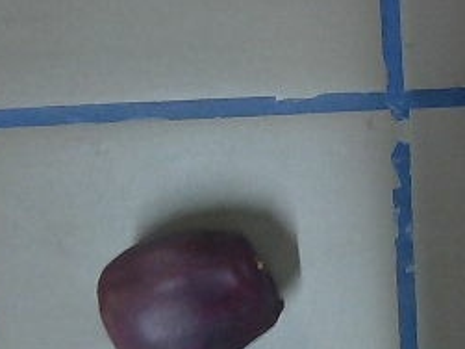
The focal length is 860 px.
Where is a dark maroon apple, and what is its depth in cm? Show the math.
Location: (186, 299)
Edges: (112, 337), (261, 262)
Apparent span = sqrt((261 - 112)^2 + (337 - 262)^2) = 167 px
True span ≈ 7.8 cm
Depth = focal length * true span / apparent span = 860 * 7.8 / 167 = 40.2 cm
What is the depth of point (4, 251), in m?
0.45
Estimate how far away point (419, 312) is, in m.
0.45
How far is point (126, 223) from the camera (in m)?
0.45
